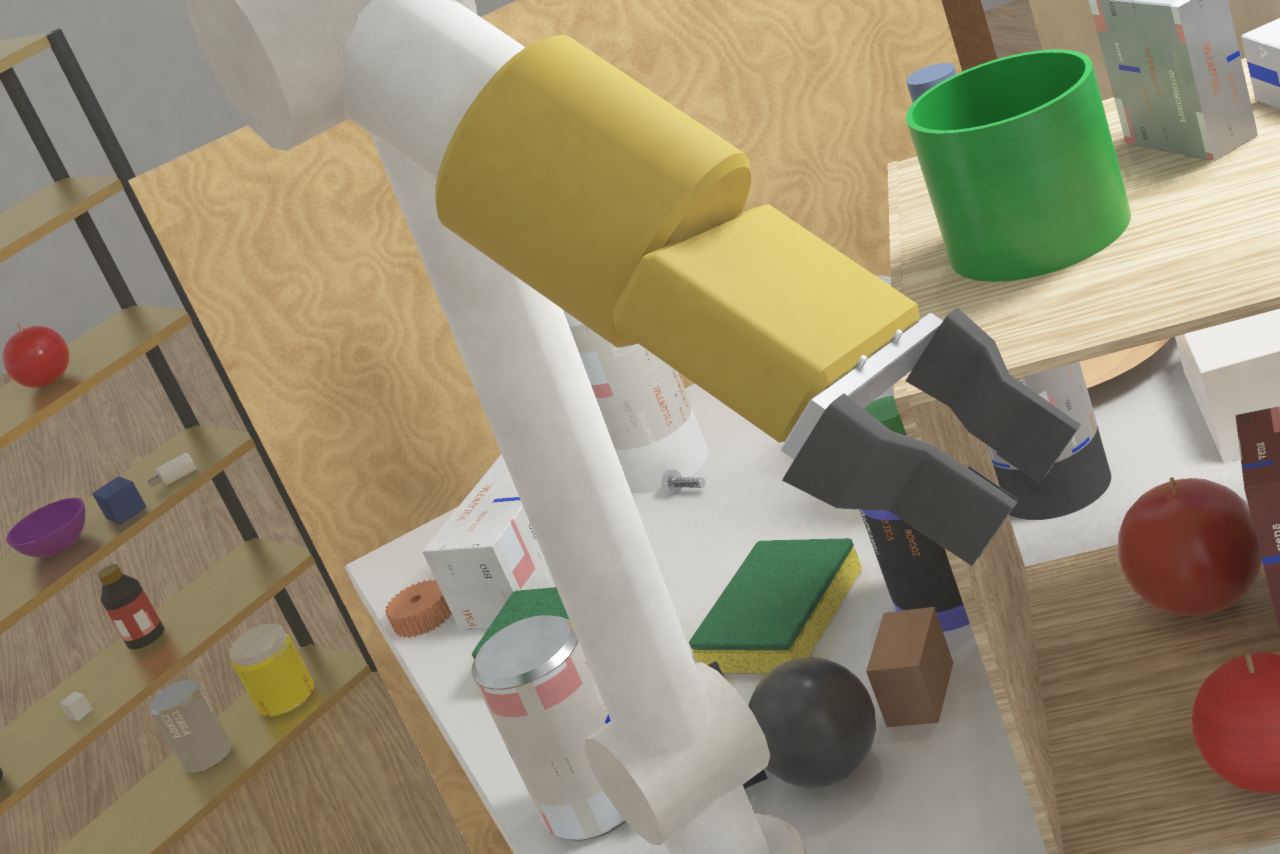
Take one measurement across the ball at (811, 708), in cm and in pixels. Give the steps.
Real size ≈ 7.1 cm
Opposite edges: (797, 658), (833, 783)
Size in the image = √((833 - 797)² + (783 - 658)²) = 130 px
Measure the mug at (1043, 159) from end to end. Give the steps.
Real size ≈ 8.6 cm
Opposite edges: (929, 193), (1112, 140)
Size in the image = √((1112 - 929)² + (193 - 140)²) = 191 px
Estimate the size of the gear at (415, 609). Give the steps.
Real size ≈ 4.3 cm
Opposite edges: (390, 622), (443, 597)
Size in the image = √((443 - 390)² + (622 - 597)²) = 59 px
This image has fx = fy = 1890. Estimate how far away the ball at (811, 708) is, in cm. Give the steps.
Depth = focal length × real size / size in the image = 1890 × 7.1 / 130 = 103.2 cm
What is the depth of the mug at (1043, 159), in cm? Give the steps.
Depth = focal length × real size / size in the image = 1890 × 8.6 / 191 = 85.1 cm
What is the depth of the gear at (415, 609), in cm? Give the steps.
Depth = focal length × real size / size in the image = 1890 × 4.3 / 59 = 137.7 cm
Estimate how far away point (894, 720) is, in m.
1.095
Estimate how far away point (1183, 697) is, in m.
1.022
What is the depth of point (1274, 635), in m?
1.040
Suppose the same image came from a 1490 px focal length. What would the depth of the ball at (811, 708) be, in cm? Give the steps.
Depth = focal length × real size / size in the image = 1490 × 7.1 / 130 = 81.4 cm
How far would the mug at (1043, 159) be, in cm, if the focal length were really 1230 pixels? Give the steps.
Depth = focal length × real size / size in the image = 1230 × 8.6 / 191 = 55.4 cm
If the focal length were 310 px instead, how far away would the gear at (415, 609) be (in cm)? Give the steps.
Depth = focal length × real size / size in the image = 310 × 4.3 / 59 = 22.6 cm
